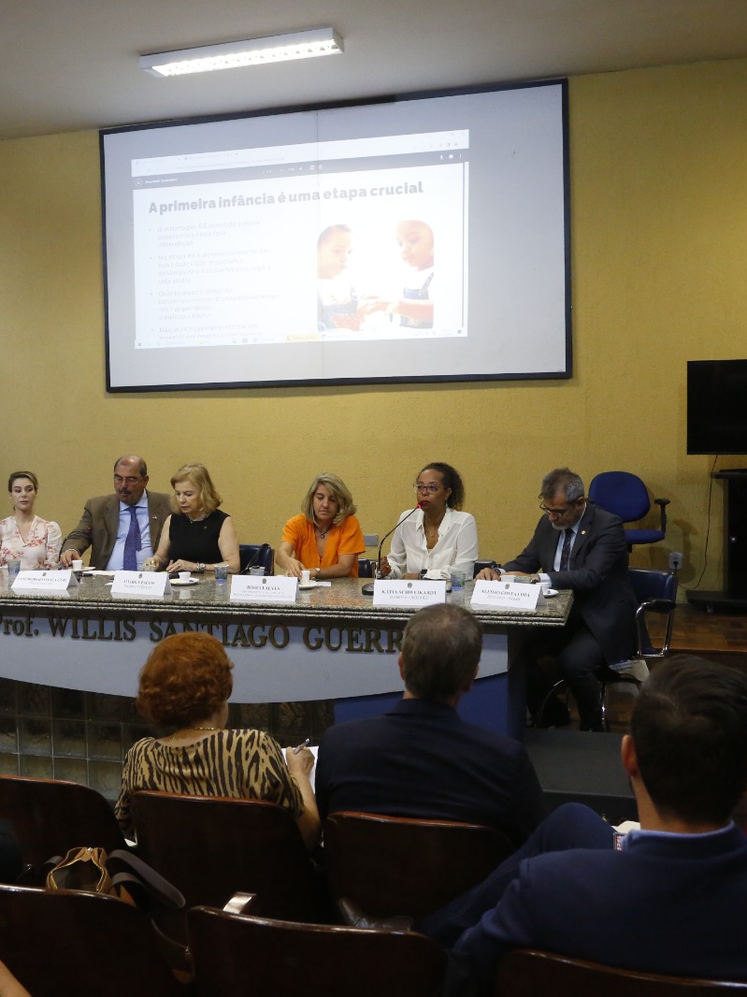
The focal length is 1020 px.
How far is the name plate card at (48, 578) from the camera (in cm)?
365.8
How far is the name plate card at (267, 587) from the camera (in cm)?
346.3
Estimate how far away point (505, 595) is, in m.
3.160
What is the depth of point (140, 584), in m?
3.576
